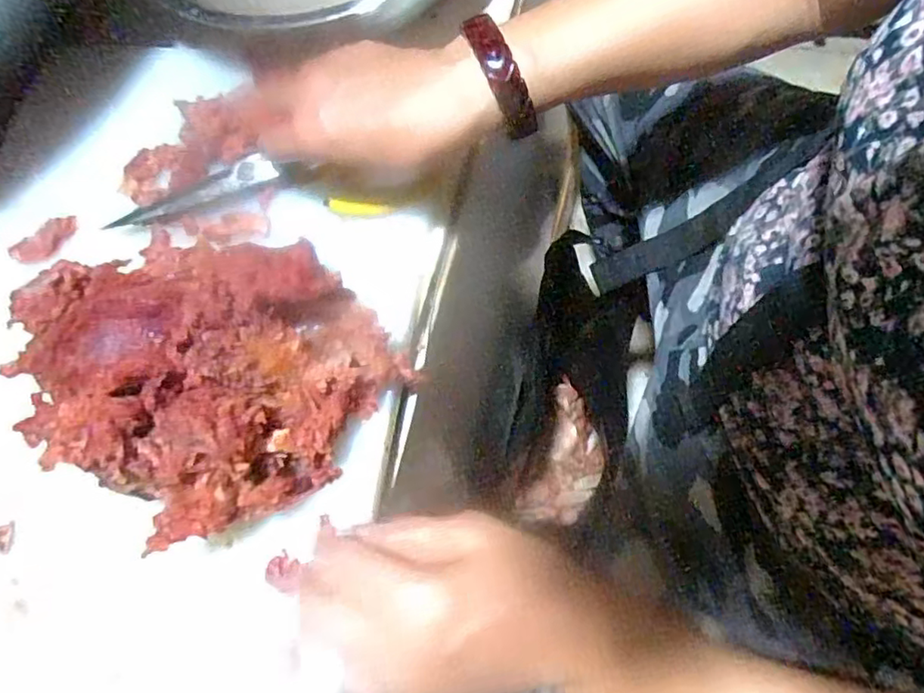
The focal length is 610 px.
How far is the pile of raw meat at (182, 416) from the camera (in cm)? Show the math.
Endpoints: (5, 374), (413, 374)
Physical span: about 21.8 cm
Apparent span = 413 - 5 = 408 px
Depth = focal length * physical span / apparent span = 610 * 21.8 / 408 = 32.6 cm
